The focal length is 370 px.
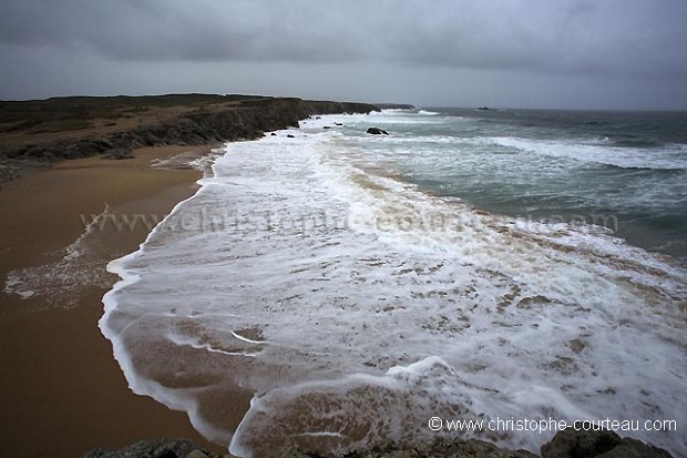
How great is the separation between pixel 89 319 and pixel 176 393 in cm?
200

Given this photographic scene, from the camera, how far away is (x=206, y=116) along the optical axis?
29688 millimetres

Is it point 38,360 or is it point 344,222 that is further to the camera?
point 344,222

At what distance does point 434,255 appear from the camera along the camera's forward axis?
682 centimetres

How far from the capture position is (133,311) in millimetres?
4973

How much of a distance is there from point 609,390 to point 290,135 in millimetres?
31527

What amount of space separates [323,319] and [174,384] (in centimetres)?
184

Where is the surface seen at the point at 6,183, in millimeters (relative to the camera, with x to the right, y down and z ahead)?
(-10932, -1472, 12023)

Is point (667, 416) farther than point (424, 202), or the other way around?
point (424, 202)

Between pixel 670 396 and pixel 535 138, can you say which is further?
pixel 535 138

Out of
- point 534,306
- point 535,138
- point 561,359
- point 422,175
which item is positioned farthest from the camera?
point 535,138

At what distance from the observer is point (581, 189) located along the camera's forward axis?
13.0 m

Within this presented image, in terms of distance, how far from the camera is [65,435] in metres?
3.12

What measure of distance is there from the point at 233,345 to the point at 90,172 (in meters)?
13.4

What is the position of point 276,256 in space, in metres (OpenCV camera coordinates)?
(-1.22, 0.50, 6.74)

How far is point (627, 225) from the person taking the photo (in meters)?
8.88

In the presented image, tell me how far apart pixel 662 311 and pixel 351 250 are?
4.69 meters

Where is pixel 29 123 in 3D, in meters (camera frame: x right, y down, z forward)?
(-22.09, -7.40, 26.09)

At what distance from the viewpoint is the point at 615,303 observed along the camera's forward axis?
17.1ft

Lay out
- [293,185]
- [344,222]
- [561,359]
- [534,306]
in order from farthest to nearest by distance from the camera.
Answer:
1. [293,185]
2. [344,222]
3. [534,306]
4. [561,359]

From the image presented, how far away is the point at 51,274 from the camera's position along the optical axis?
5871mm

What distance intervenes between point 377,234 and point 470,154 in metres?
16.3

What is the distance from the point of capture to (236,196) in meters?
11.0
